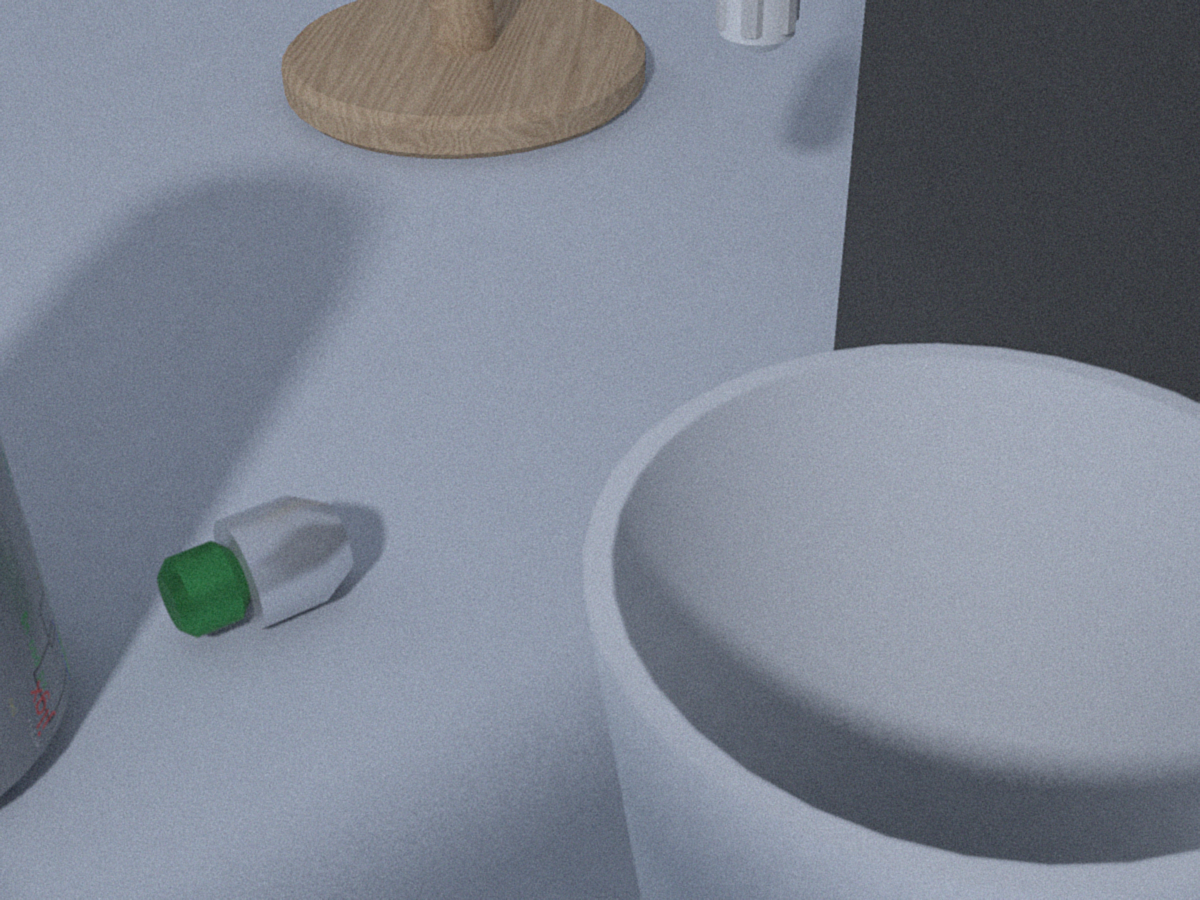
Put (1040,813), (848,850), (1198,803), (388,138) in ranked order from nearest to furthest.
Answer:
(848,850) → (1198,803) → (1040,813) → (388,138)

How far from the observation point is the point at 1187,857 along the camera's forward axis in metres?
0.130

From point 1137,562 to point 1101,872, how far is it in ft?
0.234

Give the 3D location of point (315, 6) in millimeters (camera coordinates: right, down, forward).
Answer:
(-105, -164, 572)

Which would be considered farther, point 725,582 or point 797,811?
point 725,582

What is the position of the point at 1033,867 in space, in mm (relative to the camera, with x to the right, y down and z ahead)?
(36, 35, 129)

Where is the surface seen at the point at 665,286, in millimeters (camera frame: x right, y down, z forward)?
(17, -43, 407)

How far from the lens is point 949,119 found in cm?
28.9

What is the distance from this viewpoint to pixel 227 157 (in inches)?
18.58

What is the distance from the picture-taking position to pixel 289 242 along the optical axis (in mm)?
429

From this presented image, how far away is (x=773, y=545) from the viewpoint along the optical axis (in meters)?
0.199

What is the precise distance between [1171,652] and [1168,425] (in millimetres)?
29

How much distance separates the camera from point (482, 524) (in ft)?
1.079

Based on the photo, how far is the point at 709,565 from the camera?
7.58 inches

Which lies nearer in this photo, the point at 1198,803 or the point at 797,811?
the point at 797,811

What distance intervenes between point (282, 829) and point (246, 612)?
0.179 feet

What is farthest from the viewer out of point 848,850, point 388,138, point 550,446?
point 388,138

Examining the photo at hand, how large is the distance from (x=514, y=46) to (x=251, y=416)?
7.67 inches

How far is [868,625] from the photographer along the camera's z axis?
0.692 feet

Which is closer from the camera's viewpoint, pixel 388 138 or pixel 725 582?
pixel 725 582

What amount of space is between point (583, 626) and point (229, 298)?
15.7 cm

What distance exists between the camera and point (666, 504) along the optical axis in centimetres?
18.1

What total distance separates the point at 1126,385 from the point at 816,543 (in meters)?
0.043
